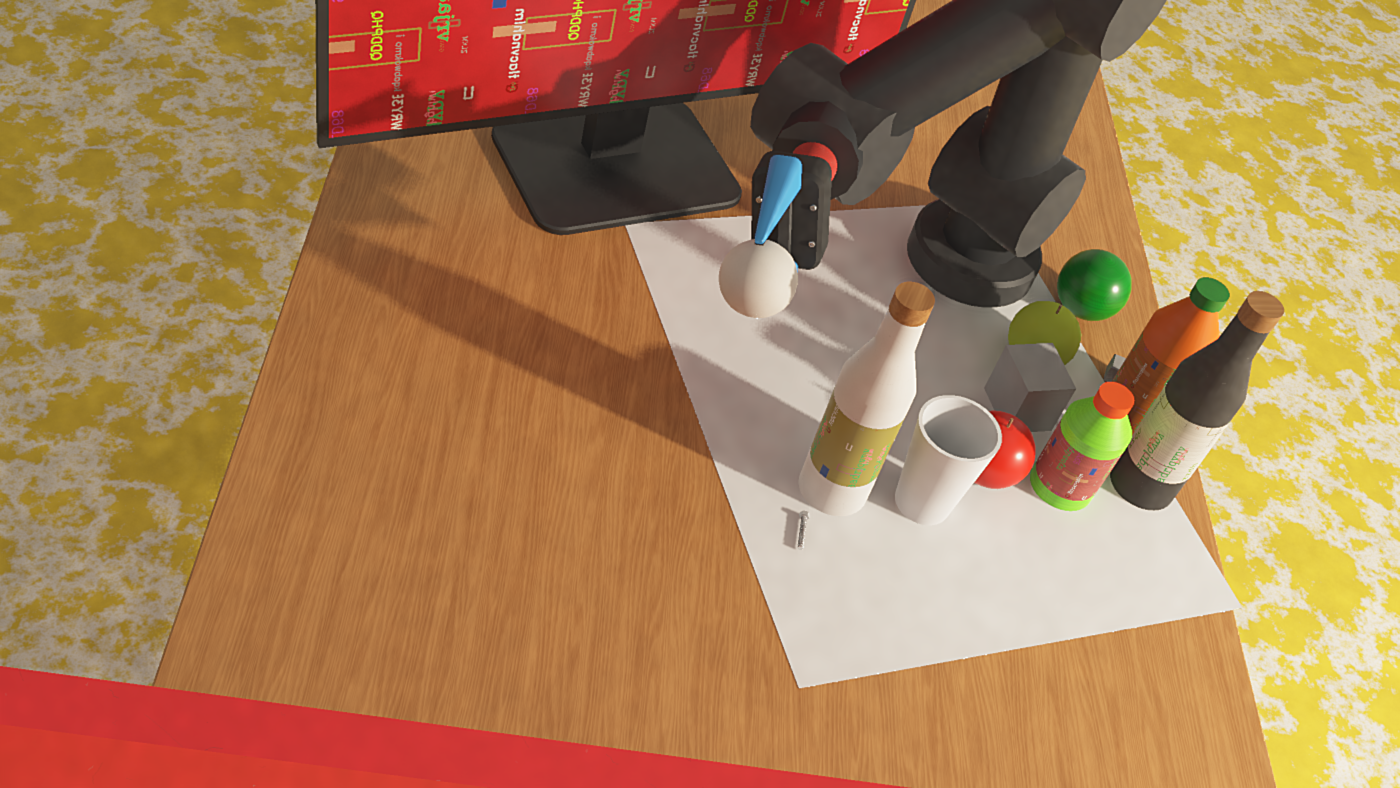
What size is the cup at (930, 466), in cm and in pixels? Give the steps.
True size ~ 11.0 cm
Edges: (899, 508), (978, 404)
Apparent size = sqrt((978 - 899)**2 + (508 - 404)**2) = 131 px
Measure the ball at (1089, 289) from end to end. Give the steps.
True size ~ 6.7 cm
Edges: (1070, 309), (1120, 259)
Apparent size = sqrt((1120 - 1070)**2 + (309 - 259)**2) = 71 px
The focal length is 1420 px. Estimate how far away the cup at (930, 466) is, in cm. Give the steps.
Distance from the camera = focal length * true size / apparent size = 1420 * 11.0 / 131 = 119.2 cm
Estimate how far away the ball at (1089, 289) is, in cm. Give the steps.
Distance from the camera = focal length * true size / apparent size = 1420 * 6.7 / 71 = 134.0 cm
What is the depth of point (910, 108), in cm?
121.4
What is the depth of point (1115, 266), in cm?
136.6
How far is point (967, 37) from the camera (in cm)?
117.5
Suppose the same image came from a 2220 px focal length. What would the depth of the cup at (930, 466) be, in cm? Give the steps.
Distance from the camera = focal length * true size / apparent size = 2220 * 11.0 / 131 = 186.4 cm
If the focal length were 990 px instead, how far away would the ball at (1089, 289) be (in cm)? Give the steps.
Distance from the camera = focal length * true size / apparent size = 990 * 6.7 / 71 = 93.4 cm
